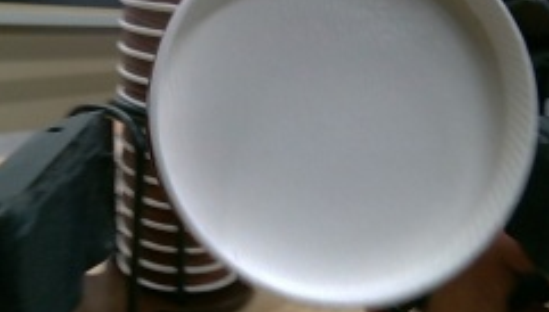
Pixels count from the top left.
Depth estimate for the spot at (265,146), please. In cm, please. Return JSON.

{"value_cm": 10.8}

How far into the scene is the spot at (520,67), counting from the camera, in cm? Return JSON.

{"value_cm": 10.1}

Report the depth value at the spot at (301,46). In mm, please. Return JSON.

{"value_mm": 110}

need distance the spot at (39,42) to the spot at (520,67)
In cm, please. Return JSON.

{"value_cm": 170.4}

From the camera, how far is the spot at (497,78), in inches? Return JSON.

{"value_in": 4.1}

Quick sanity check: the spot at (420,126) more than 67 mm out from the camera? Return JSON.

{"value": true}

